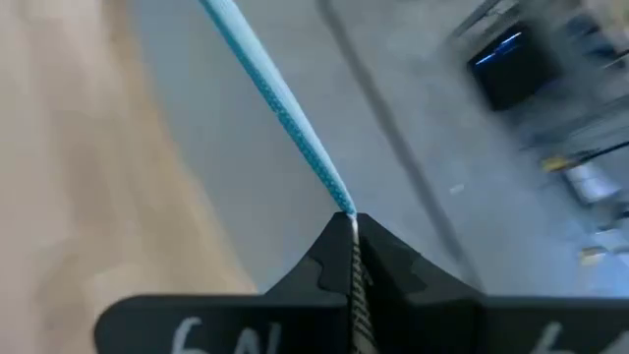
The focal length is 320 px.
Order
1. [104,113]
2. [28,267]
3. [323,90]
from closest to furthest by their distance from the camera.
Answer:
1. [28,267]
2. [104,113]
3. [323,90]

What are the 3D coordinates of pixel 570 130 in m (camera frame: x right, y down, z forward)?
(1.811, -0.339, 2.235)

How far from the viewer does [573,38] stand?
203.5 cm

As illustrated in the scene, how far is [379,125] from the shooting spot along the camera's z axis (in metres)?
1.810

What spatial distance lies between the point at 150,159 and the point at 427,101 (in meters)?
1.967

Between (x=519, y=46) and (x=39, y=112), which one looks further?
(x=519, y=46)

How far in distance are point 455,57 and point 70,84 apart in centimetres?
260.0

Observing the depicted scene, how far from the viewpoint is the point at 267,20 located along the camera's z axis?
175.6 cm

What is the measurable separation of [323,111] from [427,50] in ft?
3.850

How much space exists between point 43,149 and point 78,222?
0.334 feet

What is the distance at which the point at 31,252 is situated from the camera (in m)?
0.341

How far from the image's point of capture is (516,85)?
2248mm

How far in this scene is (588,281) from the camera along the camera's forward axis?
2.067m

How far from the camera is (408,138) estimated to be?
6.138ft

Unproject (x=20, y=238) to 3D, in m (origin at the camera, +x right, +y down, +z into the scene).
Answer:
(-0.319, 0.065, 0.342)

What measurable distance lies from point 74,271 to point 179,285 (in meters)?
0.112

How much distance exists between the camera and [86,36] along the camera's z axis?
46.2 centimetres

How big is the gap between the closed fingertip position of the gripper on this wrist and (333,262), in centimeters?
3.9

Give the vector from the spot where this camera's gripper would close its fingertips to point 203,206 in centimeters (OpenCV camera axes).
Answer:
(-16.4, 2.1, 33.1)

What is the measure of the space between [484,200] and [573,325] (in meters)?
2.158

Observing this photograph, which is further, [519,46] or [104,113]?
[519,46]

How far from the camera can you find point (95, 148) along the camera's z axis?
0.409m

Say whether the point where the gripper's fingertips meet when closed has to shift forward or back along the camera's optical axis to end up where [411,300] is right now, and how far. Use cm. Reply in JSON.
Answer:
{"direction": "back", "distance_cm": 5.4}

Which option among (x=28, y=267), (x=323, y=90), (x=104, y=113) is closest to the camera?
(x=28, y=267)

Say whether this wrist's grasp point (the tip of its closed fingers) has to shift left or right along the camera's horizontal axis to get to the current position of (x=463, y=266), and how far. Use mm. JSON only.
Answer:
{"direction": "right", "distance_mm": 763}

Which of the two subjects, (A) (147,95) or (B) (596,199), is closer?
(A) (147,95)

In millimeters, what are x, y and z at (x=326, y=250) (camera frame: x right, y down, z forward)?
(3, 17, 76)
